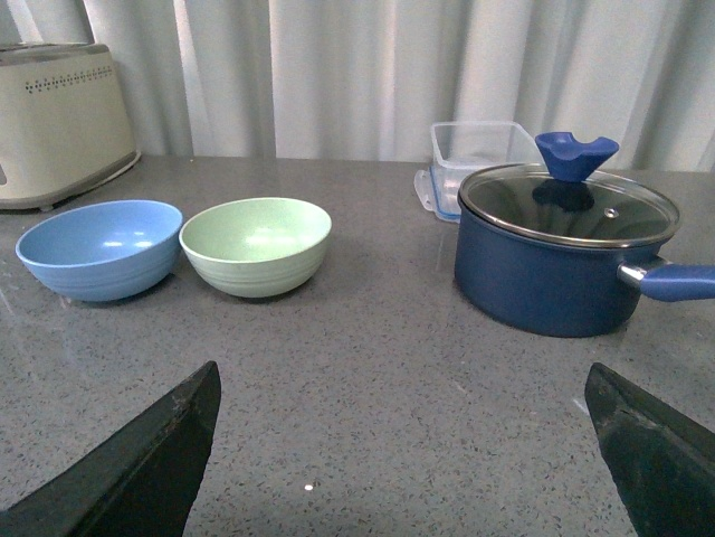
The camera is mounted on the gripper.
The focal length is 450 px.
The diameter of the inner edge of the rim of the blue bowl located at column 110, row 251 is 13 cm.
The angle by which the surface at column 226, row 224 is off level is 68 degrees.
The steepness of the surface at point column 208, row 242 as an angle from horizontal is 62 degrees.
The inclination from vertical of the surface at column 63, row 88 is 2 degrees.
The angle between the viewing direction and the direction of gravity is 60 degrees.
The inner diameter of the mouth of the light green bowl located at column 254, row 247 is 13 cm.
